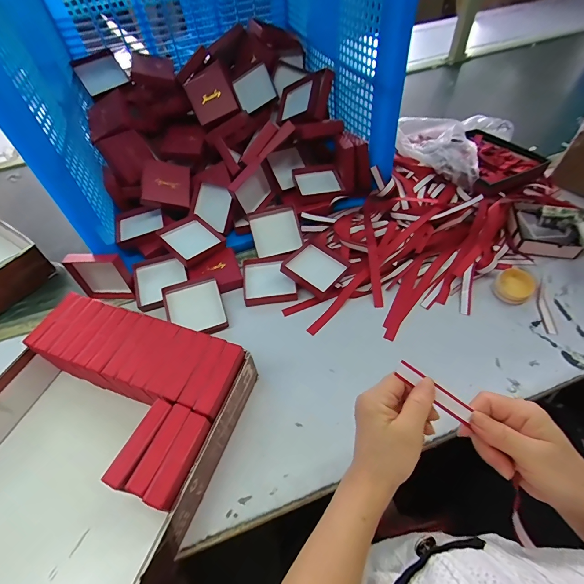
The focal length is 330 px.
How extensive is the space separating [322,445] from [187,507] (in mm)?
171

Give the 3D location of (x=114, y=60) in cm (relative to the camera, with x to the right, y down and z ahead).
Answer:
(-40.5, -53.0, 75.3)

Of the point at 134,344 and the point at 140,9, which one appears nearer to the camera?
the point at 134,344

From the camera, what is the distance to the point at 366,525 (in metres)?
0.261

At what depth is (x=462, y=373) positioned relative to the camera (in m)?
0.643

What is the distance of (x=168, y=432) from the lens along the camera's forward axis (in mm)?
354

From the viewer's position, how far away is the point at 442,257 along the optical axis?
1.942ft

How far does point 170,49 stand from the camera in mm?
776

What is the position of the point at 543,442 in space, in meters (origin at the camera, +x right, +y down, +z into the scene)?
(0.201, 0.120, 0.262)

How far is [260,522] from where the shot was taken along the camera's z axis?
1.250 feet

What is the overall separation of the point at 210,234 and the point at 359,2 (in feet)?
1.461

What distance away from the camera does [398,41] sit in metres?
0.492

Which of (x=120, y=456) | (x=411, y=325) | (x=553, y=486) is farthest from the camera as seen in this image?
(x=411, y=325)

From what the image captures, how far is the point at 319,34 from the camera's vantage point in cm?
66.8

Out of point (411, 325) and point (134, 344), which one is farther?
point (411, 325)

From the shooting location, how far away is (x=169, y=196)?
0.650m

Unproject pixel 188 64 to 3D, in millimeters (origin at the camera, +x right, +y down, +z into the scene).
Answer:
(-247, -543, 784)

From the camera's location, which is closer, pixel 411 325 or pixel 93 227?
pixel 93 227

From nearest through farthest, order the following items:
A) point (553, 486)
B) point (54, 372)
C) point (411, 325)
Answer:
point (553, 486), point (54, 372), point (411, 325)

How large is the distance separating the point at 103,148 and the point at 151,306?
33.1 cm

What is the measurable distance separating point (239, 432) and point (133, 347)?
180mm

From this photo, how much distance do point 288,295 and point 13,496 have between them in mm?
461

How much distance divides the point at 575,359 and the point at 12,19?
936mm
